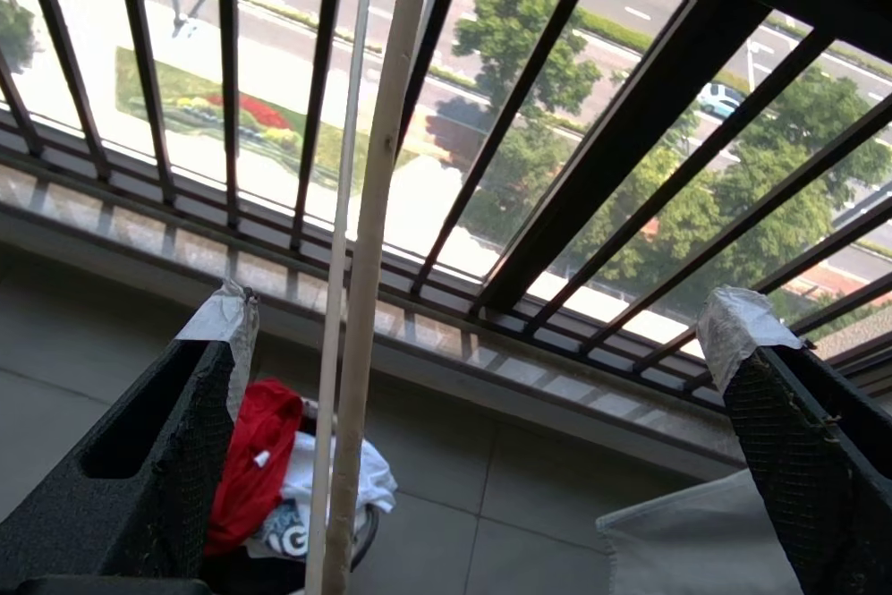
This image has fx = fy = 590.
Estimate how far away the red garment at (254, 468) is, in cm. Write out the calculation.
Physical span: about 26.8 cm
Opposite edges: (235, 548), (277, 380)
Span in the image = sqrt((277 - 235)^2 + (548 - 380)^2) = 173 px
Depth = focal length * physical span / span in the image = 590 * 26.8 / 173 = 91.4 cm
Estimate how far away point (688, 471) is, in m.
1.34
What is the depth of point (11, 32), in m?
0.88
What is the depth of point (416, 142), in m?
0.88
